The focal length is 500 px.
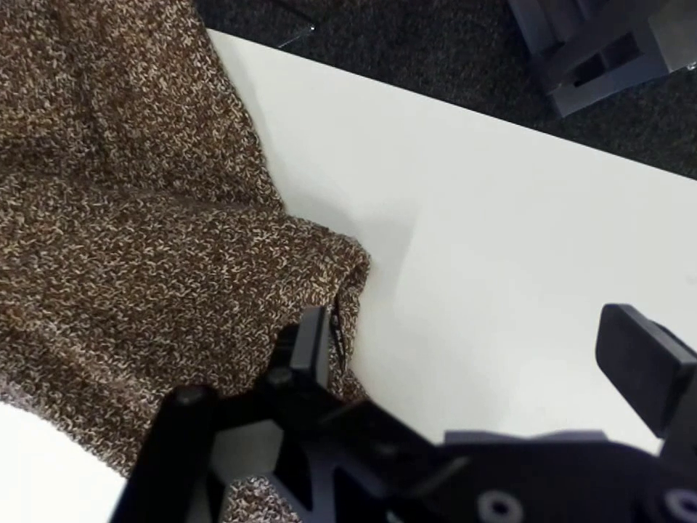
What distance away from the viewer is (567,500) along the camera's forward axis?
72mm

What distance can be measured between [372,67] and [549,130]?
40.1cm

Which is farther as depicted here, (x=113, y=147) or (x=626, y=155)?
(x=626, y=155)

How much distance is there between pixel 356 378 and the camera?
411 millimetres

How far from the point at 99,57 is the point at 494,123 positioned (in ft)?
1.012

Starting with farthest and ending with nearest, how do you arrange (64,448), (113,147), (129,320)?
(64,448) → (113,147) → (129,320)

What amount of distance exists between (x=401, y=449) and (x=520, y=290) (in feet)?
1.018

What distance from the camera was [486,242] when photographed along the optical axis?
1.209 ft

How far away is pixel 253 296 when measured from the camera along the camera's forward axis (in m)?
0.367

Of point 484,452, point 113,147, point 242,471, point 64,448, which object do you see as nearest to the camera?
point 484,452

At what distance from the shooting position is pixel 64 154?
0.383 metres

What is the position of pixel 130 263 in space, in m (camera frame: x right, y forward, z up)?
(-0.151, 0.349, -0.001)

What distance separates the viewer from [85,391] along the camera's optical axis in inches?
13.95

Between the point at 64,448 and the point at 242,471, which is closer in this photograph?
the point at 242,471

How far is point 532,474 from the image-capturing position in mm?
77

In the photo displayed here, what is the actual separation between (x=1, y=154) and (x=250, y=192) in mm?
190

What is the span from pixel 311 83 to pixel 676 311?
31.3cm

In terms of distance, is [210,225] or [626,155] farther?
[626,155]

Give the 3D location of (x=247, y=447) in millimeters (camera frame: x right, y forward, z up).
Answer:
(-22, 108, -40)

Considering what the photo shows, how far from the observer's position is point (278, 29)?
1105 mm

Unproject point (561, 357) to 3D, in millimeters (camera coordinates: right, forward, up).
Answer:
(163, 375, -74)

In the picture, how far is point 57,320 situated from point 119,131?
15.2cm

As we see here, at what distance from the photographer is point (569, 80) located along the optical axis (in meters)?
0.887
